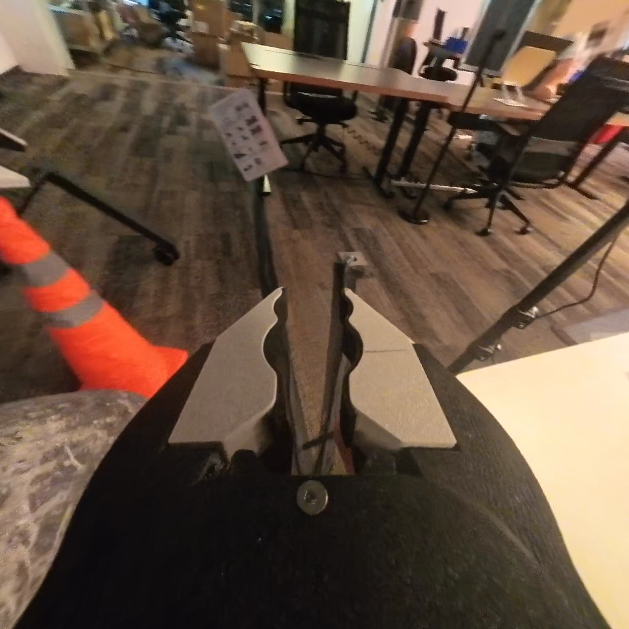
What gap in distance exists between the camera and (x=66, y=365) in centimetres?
99.0

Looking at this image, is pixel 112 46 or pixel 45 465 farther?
pixel 112 46

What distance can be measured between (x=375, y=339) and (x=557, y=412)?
32.3 cm

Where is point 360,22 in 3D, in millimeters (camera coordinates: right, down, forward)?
(764, -4888, 4411)

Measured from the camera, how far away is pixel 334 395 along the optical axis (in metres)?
1.062

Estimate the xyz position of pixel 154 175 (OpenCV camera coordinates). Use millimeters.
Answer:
(-1171, -1020, 1931)

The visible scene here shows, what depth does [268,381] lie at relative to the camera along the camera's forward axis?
8.0 cm

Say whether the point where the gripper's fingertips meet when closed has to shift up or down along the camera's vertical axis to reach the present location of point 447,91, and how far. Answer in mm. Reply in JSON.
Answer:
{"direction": "up", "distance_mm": 1572}

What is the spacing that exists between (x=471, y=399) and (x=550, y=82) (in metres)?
3.540

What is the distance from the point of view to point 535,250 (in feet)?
6.595

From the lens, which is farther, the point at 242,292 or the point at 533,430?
the point at 242,292

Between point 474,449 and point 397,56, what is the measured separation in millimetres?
5222

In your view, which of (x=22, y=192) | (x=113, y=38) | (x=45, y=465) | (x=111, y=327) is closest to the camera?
(x=45, y=465)

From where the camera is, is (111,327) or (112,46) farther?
(112,46)

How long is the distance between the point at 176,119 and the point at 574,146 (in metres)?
3.337

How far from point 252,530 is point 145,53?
6433 mm

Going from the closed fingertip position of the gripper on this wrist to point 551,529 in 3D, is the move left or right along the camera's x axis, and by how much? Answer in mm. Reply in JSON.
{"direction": "right", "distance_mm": 44}

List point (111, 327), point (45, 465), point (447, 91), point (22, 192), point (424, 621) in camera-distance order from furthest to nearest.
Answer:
point (447, 91) → point (22, 192) → point (111, 327) → point (45, 465) → point (424, 621)

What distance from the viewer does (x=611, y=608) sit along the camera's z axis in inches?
7.52

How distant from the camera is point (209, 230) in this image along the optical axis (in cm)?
161.7

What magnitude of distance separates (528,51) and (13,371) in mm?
3276

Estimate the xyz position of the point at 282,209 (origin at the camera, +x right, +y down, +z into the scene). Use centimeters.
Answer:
(-22.8, -74.9, 188.2)

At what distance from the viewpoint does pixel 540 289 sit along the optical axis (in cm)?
45.1

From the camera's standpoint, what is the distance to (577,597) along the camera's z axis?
0.042 meters

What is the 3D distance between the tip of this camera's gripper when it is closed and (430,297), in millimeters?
1519

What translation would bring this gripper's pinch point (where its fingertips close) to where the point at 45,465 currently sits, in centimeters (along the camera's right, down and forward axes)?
(-23.6, 14.6, 7.8)

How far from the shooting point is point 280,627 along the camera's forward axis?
37 mm
